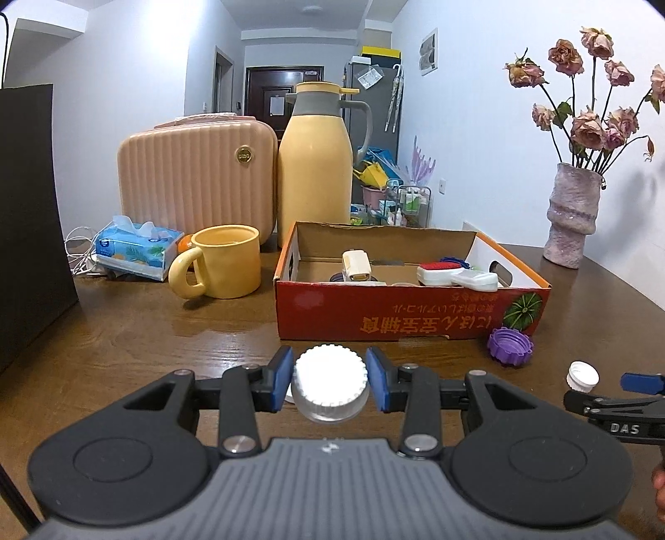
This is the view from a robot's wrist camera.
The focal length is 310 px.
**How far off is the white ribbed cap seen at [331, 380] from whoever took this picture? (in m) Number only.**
0.127

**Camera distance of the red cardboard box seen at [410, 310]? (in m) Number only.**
0.311

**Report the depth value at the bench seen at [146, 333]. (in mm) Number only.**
314

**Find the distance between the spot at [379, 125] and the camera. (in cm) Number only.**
278.8

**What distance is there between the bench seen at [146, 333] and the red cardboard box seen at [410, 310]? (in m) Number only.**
0.300

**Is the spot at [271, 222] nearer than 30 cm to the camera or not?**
no

